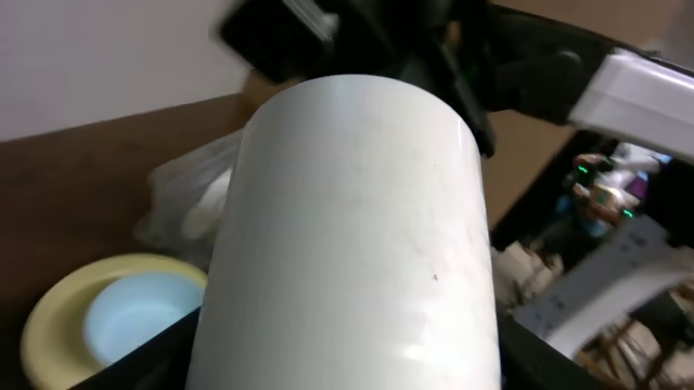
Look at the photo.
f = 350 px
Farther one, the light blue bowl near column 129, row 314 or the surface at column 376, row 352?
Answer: The light blue bowl near column 129, row 314
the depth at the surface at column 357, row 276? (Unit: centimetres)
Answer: 6.4 centimetres
